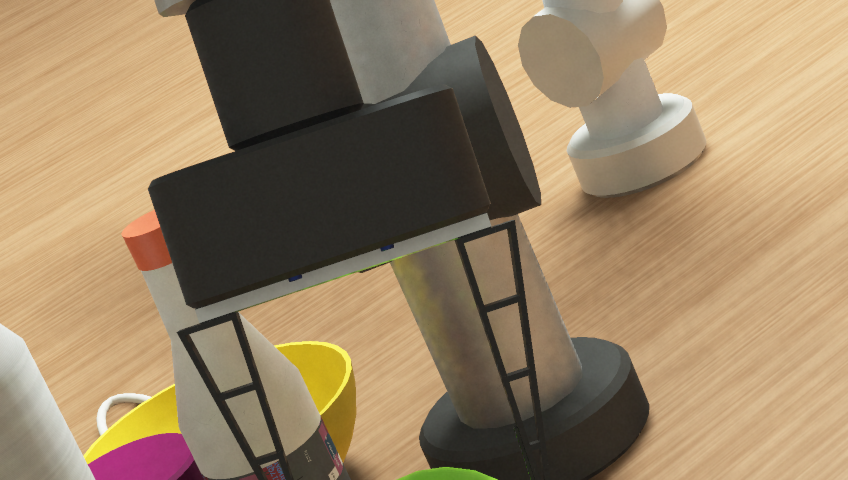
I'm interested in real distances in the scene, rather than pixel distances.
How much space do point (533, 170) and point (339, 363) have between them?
180 millimetres

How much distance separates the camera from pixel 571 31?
4.712 ft

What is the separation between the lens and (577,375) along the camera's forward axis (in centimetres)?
115.6

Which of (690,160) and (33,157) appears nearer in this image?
(690,160)

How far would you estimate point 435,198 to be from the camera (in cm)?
79.2

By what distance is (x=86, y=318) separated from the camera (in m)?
1.70

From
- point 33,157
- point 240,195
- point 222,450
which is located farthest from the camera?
point 33,157

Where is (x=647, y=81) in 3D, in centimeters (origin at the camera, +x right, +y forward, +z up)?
(14.5, 147.7, 10.3)

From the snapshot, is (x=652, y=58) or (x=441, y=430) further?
(x=652, y=58)

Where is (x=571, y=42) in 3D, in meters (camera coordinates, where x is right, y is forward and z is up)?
(0.093, 1.441, 0.125)

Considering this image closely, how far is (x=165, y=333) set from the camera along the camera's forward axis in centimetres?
159.6

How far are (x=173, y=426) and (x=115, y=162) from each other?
818 millimetres

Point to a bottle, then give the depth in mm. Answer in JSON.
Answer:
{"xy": [228, 373], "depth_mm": 1000}

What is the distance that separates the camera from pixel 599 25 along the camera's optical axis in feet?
4.72

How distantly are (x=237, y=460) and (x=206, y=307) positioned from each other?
207 mm

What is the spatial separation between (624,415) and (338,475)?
17.8cm

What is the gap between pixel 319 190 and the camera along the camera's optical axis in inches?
31.13

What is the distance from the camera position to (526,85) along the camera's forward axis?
1.79m
